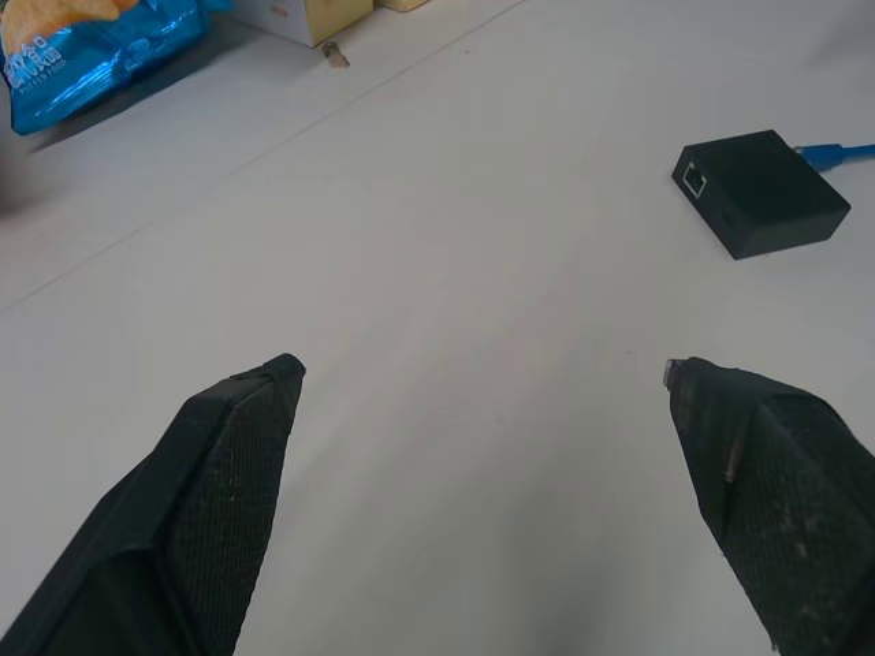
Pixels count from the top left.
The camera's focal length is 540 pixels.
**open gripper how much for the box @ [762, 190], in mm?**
~60 mm

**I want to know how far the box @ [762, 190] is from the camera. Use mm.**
~216 mm

